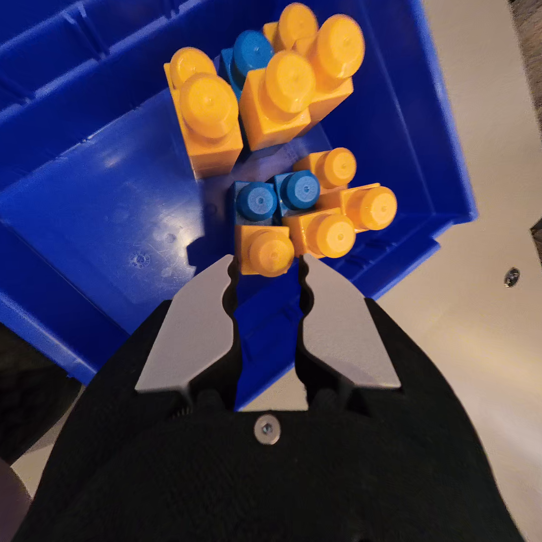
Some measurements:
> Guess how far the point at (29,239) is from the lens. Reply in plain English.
The camera's distance to the point at (29,239) comes out to 17.5cm.
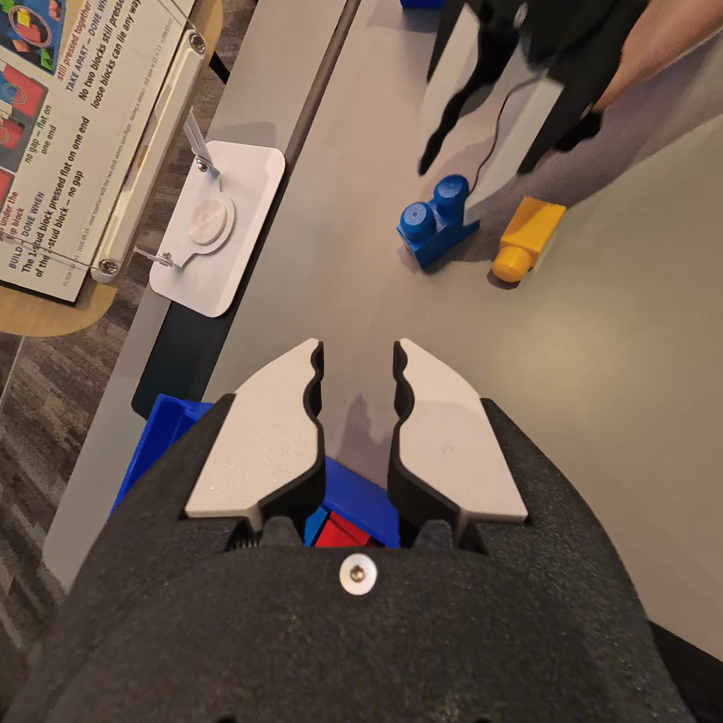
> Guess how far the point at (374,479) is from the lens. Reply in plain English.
The camera's distance to the point at (374,479) comes out to 28.7cm.
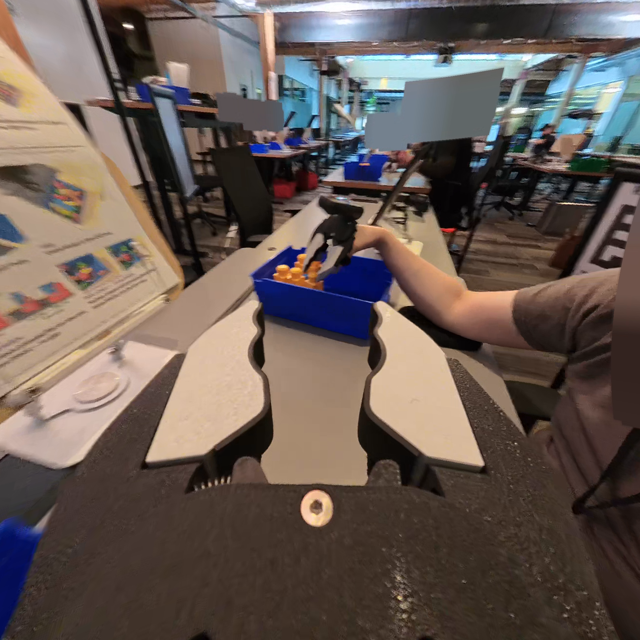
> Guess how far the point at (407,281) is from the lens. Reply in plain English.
The camera's distance to the point at (407,281) comes out to 60.3cm.
